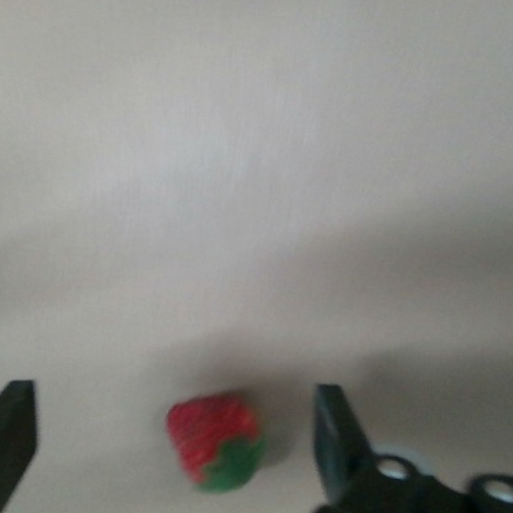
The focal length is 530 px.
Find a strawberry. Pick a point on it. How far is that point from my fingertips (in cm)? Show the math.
Where the fingertips would meet: at (180, 400), depth ≈ 16.4 cm
Strawberry: at (214, 430), depth ≈ 19.6 cm
Forward = object depth − fingertip depth = 19.6 − 16.4 = 3.2 cm
Right of the fingertips ≈ 1.0 cm
Down from the fingertips ≈ 2.3 cm
Straight-line distance = √(forward² + right² + down²) = √(3.2² + 1.0² + 2.3²) = 4.1 cm
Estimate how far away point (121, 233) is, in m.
0.223
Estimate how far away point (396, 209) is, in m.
0.195
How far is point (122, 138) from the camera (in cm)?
22.2
